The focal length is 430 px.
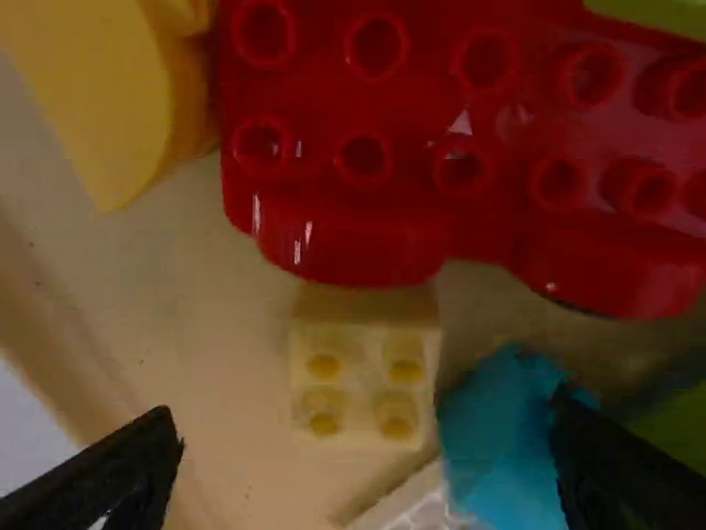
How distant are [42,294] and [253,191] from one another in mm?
79

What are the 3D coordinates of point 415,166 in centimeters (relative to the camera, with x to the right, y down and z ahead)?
(0.8, -1.6, 6.8)

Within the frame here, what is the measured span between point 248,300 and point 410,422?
0.168 ft

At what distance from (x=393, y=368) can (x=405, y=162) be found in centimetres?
4.6

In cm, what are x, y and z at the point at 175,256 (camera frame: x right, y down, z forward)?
(-4.7, -0.3, 10.8)

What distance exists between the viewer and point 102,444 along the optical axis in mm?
74

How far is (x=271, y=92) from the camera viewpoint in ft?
0.212

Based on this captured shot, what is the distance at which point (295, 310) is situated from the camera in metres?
0.096

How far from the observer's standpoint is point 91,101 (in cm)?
6.1

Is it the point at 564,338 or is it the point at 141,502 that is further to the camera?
the point at 564,338

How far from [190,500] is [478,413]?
10.5 cm

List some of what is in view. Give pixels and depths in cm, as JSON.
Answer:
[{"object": "cream block", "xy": [363, 381], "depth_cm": 9.4}]

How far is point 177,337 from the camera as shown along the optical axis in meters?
0.119

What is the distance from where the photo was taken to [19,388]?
129mm

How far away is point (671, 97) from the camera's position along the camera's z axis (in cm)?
6.1

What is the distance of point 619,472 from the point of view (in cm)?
7.1

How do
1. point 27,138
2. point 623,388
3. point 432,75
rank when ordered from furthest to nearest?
point 623,388 > point 27,138 > point 432,75
